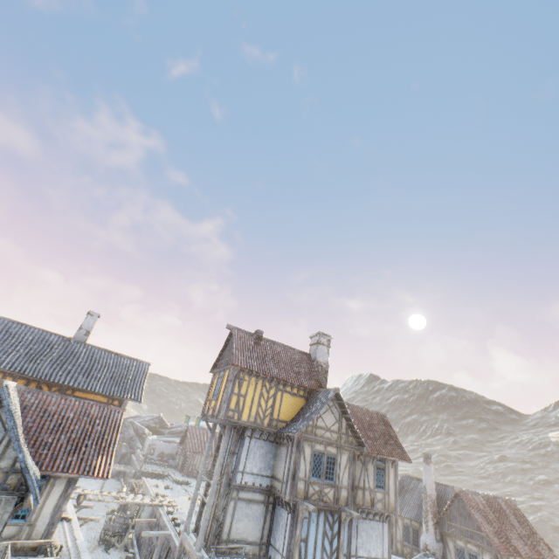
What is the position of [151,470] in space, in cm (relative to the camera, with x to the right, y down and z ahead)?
(-1677, 2501, 3662)

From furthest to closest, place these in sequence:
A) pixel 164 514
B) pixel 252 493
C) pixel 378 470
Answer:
pixel 164 514
pixel 378 470
pixel 252 493

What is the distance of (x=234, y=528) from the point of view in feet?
48.7

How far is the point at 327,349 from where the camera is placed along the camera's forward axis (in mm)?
22719

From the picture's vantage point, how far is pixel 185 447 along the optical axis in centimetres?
4225

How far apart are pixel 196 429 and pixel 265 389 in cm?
3304

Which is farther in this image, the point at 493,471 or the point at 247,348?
the point at 493,471

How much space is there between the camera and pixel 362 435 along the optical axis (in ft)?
63.3

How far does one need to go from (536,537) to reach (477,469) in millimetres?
61625

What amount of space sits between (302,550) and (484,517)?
1591 cm

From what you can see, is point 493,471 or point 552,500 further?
point 493,471

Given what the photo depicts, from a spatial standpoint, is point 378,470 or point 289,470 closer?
point 289,470

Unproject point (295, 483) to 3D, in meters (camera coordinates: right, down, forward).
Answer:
(0.86, 10.87, 14.89)

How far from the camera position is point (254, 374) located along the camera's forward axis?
17.4 meters

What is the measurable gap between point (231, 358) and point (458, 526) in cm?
2151

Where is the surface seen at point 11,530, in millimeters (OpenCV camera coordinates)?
(-11157, 10465, 11648)

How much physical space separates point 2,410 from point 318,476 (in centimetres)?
1456

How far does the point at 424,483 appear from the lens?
2381 centimetres

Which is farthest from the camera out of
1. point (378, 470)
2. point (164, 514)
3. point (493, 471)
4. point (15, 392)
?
point (493, 471)

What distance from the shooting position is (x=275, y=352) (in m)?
20.5

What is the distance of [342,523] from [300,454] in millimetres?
3905

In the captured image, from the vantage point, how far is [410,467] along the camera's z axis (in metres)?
72.9

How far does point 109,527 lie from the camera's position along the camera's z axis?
23266 millimetres
